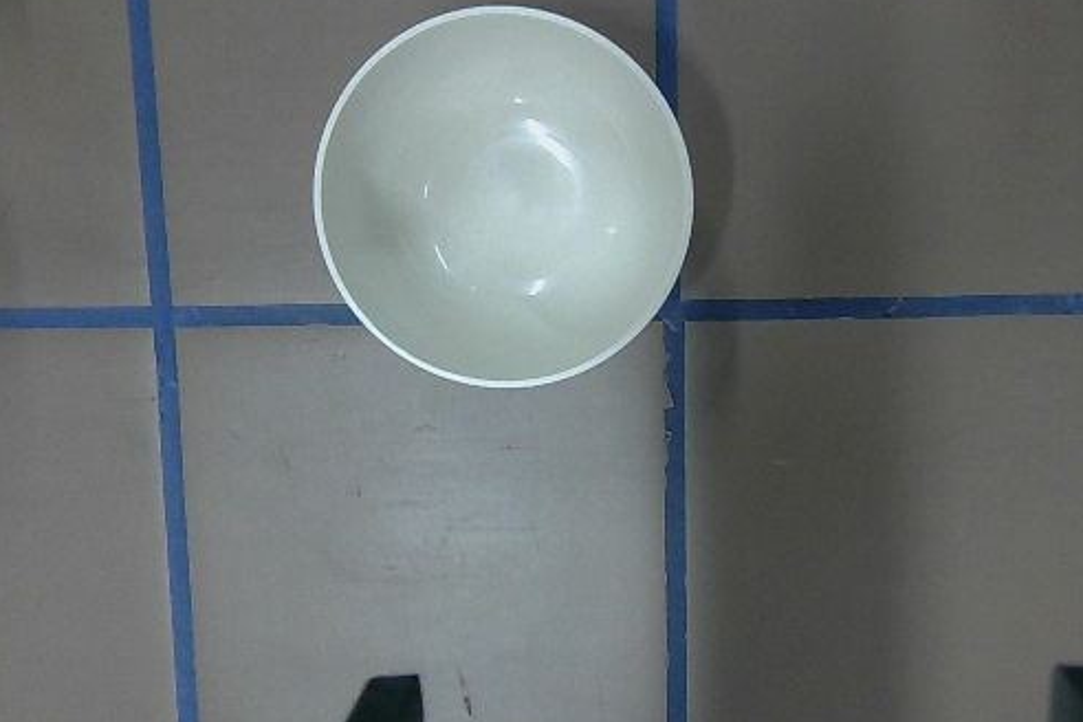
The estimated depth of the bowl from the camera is 46.9 cm.
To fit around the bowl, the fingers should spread 15.0 cm.
